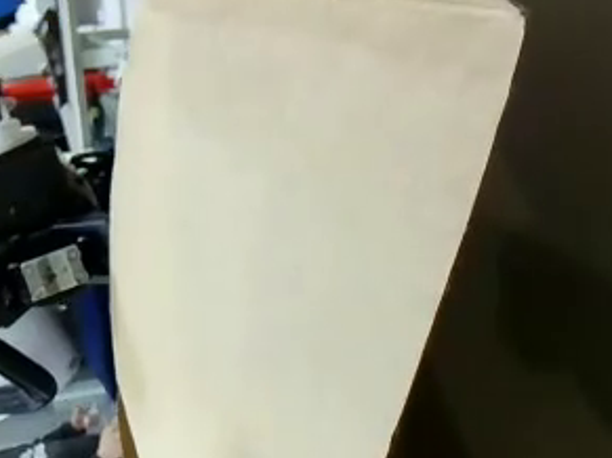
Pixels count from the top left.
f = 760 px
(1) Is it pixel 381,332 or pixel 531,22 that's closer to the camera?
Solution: pixel 381,332
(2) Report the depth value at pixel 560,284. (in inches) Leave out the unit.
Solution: 6.6
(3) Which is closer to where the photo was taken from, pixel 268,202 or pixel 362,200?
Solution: pixel 362,200
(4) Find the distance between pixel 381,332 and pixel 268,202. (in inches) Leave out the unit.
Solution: 2.0
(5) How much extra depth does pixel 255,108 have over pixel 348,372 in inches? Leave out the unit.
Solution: 1.8
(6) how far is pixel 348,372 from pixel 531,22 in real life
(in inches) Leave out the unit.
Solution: 3.8
